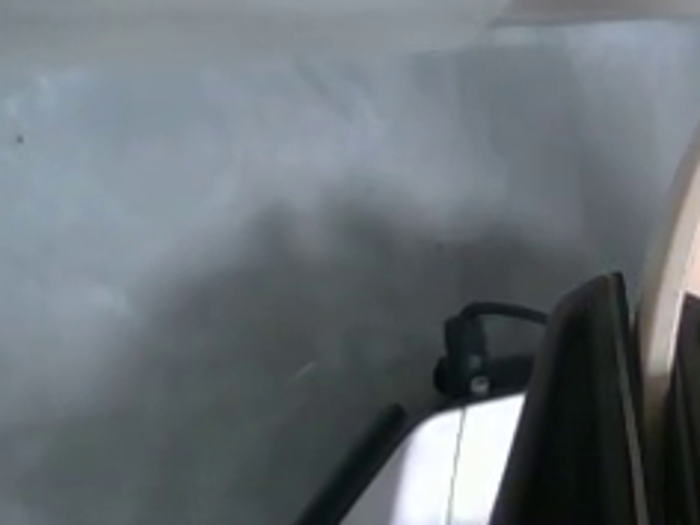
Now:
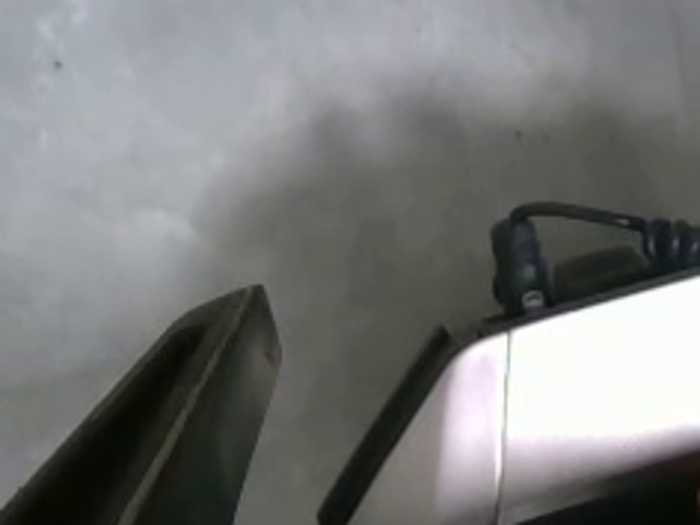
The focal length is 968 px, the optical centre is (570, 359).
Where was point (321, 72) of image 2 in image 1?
[270, 176]
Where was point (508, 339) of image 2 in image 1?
[462, 415]
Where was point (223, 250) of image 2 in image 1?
[158, 329]
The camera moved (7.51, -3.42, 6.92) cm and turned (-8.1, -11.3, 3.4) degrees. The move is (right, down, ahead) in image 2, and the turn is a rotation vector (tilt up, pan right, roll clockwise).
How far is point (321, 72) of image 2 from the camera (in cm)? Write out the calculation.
In image 1: (270, 176)
Lens distortion: small
With the camera's turn undone = (270, 176) rotated by (8.1, 11.3, -3.4) degrees = (449, 53)
Parallax in x = 449 - 321 = 128 px
Pixels from centre = 449 - 570 = -121 px
Depth = (focal length * move right - pixels from centre * move ahead) / parallax = (968 * 7.51 - (-121) * 6.92) / 128 = (7269.68 - (-837.32)) / 128 = 8107 / 128 = 63.3 cm
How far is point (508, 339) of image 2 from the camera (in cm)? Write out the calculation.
In image 1: (462, 415)
Lens distortion: small
With the camera's turn undone = (462, 415) rotated by (8.1, 11.3, -3.4) degrees = (653, 278)
Parallax in x = 653 - 508 = 145 px
Pixels from centre = 653 - 570 = 83 px
Depth = (focal length * move right - pixels from centre * move ahead) / parallax = (968 * 7.51 - 83 * 6.92) / 145 = (7269.68 - 574.36) / 145 = 6695.32 / 145 = 46.2 cm
